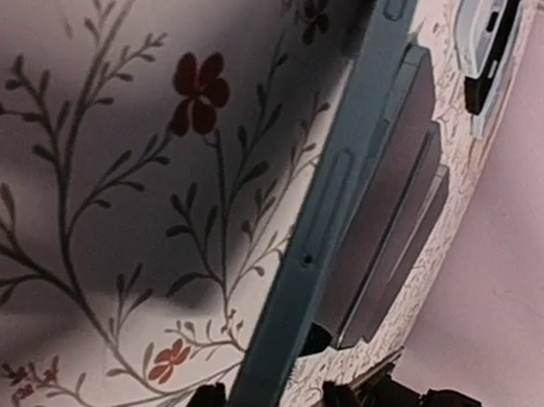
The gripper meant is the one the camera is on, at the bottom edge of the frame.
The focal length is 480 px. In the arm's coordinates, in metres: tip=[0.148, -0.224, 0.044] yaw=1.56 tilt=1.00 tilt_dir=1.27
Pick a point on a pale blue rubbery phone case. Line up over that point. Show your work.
Pale blue rubbery phone case: at (388, 61)
Where the gripper would land: (146, 320)
Gap right in the picture ≈ 0.055 m
Gap up in the picture ≈ 0.054 m
Picture right, in the arm's axes = (cos(yaw), sin(yaw)) = (cos(1.56), sin(1.56)) = (0.011, 1.000)
Picture up, in the arm's axes = (-sin(yaw), cos(yaw)) = (-1.000, 0.011)
Move = gap right · picture right + gap up · picture up = 0.055 · (0.011, 1.000) + 0.054 · (-1.000, 0.011) = (-0.053, 0.056) m
New position = tip + move = (0.148, -0.224) + (-0.053, 0.056) = (0.095, -0.168) m
Distance to move = √((-0.053)² + 0.056²) = 0.077 m
Lined up to begin with (within 0.02 m)? 0.077 ≥ 0.02, so no
